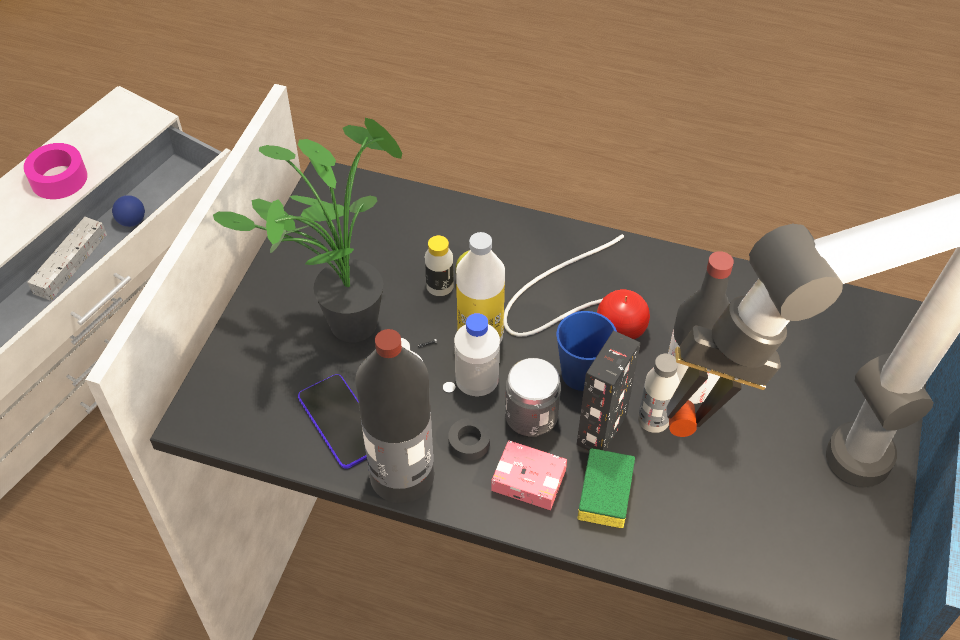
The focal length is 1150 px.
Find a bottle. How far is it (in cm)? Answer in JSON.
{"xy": [481, 284], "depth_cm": 157.2}
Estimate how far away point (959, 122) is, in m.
3.327
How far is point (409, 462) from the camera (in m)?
1.463
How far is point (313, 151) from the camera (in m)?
1.415
